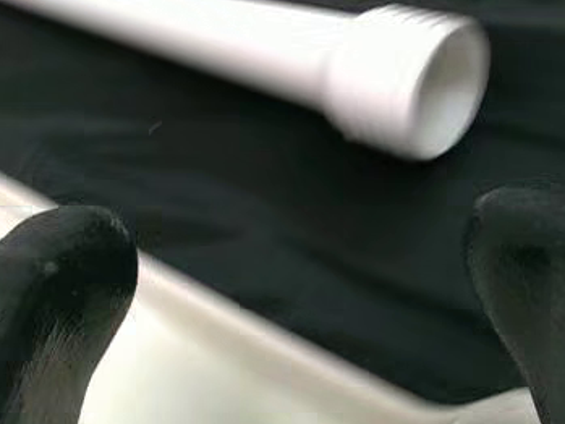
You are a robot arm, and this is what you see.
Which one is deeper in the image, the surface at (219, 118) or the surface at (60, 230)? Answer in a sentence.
The more distant is the surface at (219, 118).
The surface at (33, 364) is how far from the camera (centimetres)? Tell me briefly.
Close to 6.5 cm.
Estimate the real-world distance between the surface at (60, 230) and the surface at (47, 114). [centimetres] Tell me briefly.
24.7 cm or so.
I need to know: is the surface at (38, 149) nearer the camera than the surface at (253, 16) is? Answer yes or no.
no
